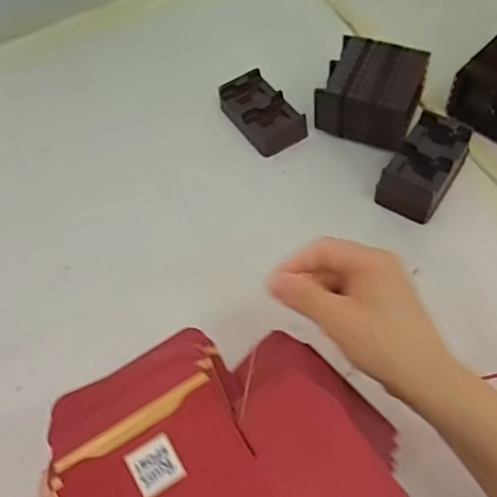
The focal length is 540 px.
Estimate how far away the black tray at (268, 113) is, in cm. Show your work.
Edge pixels: (232, 79), (292, 145)
Real size ≈ 9.3 cm
Size in pixels = √((292 - 232)² + (145 - 79)²) = 89 px
Distance from the camera = focal length × real size / size in pixels = 540 × 9.3 / 89 = 56.4 cm
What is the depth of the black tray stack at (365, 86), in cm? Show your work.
Edge pixels: (384, 41), (355, 142)
Real size ≈ 10.7 cm
Size in pixels = √((384 - 355)² + (142 - 41)²) = 105 px
Distance from the camera = focal length × real size / size in pixels = 540 × 10.7 / 105 = 55.0 cm
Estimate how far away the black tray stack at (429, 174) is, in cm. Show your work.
Edge pixels: (452, 119), (395, 213)
Real size ≈ 10.4 cm
Size in pixels = √((452 - 395)² + (213 - 119)²) = 110 px
Distance from the camera = focal length × real size / size in pixels = 540 × 10.4 / 110 = 51.1 cm
